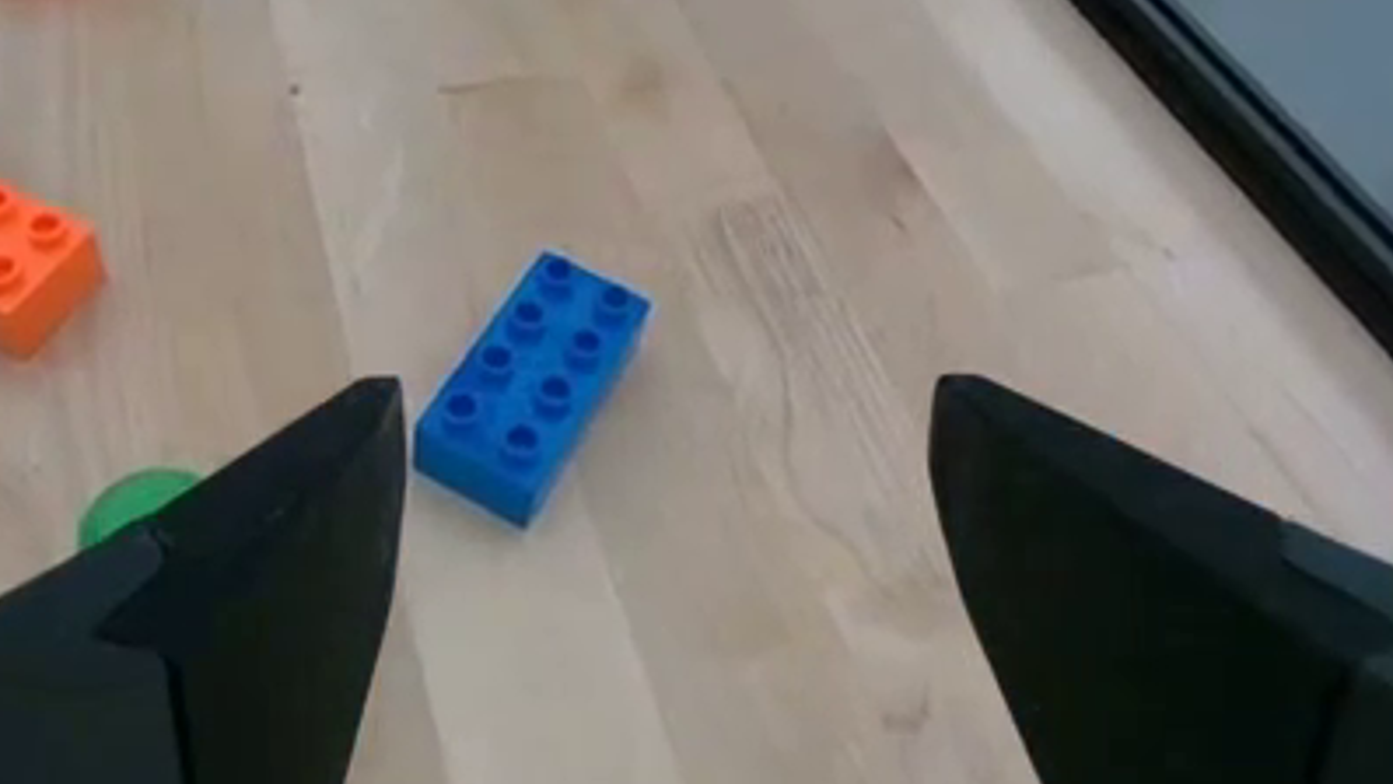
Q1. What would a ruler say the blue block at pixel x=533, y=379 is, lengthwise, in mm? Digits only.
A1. 65

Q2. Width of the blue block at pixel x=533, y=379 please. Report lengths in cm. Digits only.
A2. 3.2

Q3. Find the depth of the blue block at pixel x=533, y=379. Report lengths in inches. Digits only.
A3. 10.5

